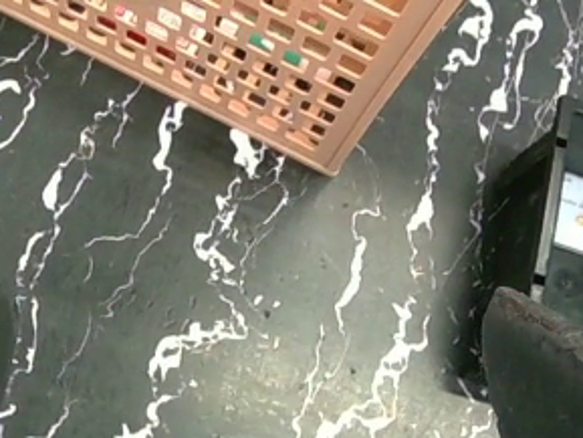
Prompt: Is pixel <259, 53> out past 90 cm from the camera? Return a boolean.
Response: false

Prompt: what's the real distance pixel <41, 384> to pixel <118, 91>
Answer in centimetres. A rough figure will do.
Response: 19 cm

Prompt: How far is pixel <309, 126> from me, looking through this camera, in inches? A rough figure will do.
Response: 20 in

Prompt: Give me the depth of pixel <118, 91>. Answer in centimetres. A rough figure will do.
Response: 52 cm

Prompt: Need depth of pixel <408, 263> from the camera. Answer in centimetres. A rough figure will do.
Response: 52 cm

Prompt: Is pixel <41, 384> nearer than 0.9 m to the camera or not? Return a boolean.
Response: true

